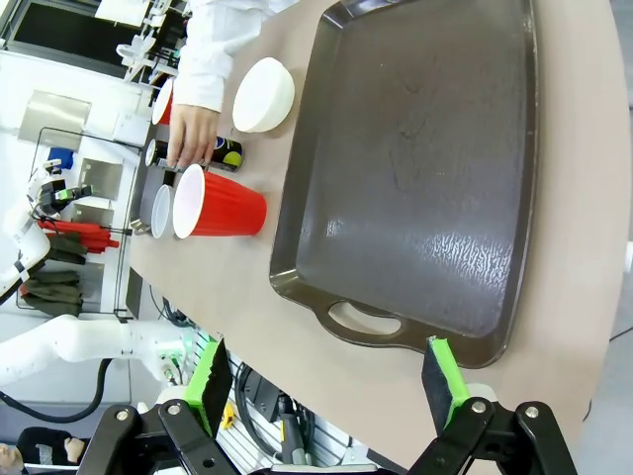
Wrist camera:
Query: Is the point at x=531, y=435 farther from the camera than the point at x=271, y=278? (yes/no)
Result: no
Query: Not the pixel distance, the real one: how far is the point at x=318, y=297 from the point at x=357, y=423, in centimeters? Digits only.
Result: 14.1
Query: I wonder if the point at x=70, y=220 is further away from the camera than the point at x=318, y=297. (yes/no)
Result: yes
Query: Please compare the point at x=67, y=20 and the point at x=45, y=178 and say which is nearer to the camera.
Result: point at x=45, y=178
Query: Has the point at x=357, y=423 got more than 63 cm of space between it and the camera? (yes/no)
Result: no
